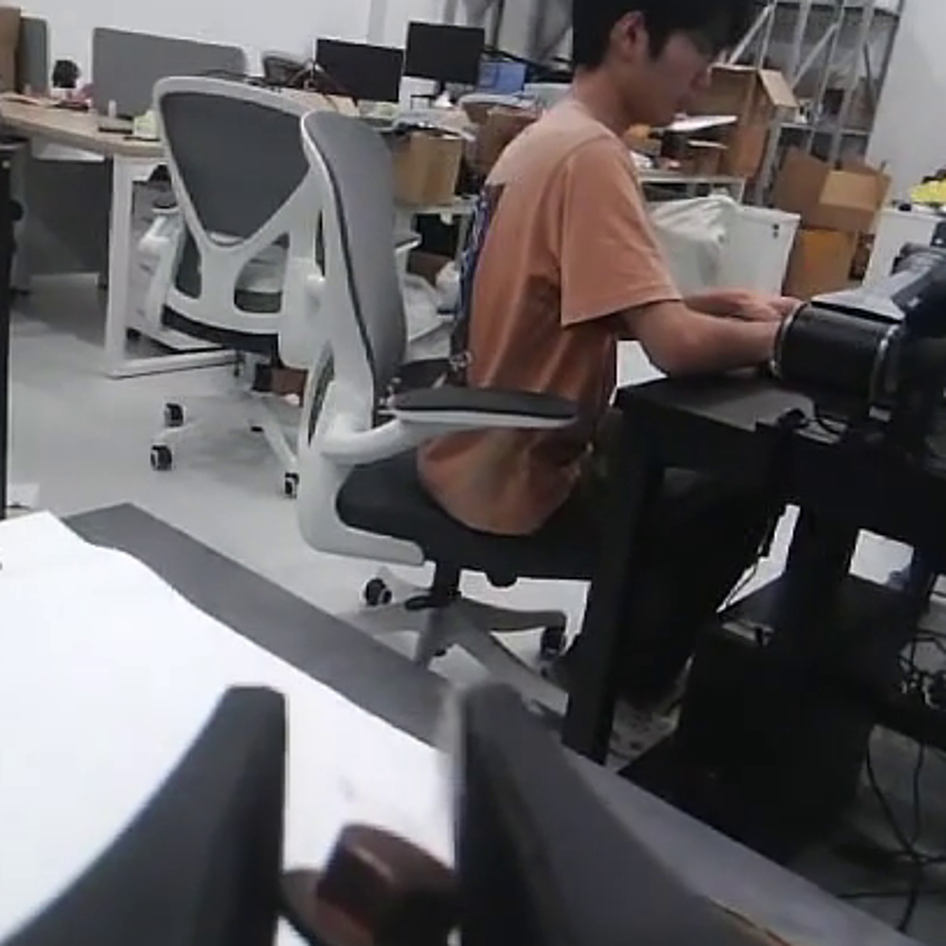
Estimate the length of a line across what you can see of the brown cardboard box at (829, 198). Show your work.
Physical size ~ 27.5 cm
Endpoints: (822, 228), (836, 170)
Size in the image = sqrt((836 - 822)**2 + (228 - 170)**2) = 60 px
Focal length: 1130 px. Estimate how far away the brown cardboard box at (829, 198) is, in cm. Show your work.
Depth = focal length * physical size / size in the image = 1130 * 27.5 / 60 = 517.9 cm
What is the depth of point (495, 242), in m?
1.614
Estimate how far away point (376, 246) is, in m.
1.759
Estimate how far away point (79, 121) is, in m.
3.859
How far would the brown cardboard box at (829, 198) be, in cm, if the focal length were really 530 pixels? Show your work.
Depth = focal length * physical size / size in the image = 530 * 27.5 / 60 = 242.9 cm
